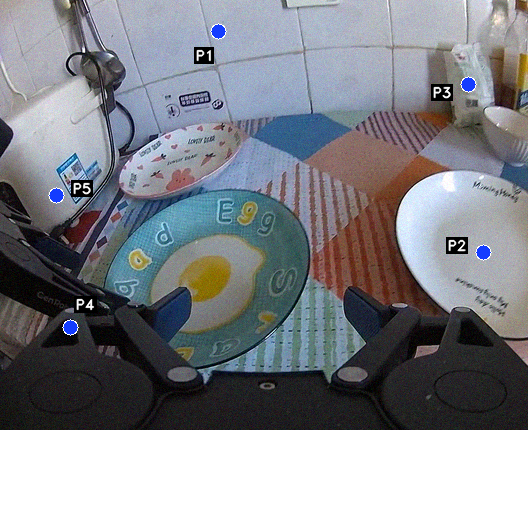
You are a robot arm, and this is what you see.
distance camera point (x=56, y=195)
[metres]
0.347 meters.
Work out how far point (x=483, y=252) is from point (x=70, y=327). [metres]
0.310 meters.
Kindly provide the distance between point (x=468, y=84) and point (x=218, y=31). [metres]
0.430 meters.
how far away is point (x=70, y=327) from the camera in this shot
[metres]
0.072 meters.
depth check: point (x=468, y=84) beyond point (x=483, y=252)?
Yes.
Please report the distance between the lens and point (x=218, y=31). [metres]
0.413 meters.
